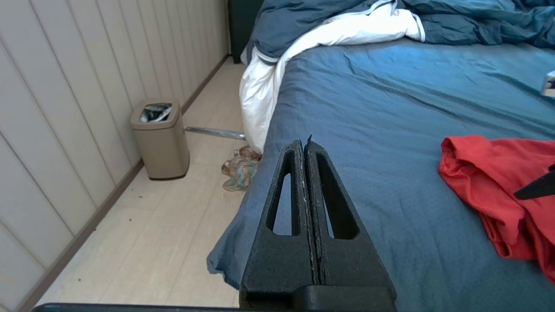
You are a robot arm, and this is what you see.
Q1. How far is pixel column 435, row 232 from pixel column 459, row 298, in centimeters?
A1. 8.7 centimeters

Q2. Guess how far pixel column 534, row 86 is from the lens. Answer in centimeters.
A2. 75.4 centimeters

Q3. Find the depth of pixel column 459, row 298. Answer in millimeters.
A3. 372 millimeters

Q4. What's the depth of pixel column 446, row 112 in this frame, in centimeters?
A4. 62.5 centimeters

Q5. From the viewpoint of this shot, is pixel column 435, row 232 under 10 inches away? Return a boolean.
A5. false

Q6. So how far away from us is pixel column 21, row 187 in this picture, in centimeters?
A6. 88.4 centimeters

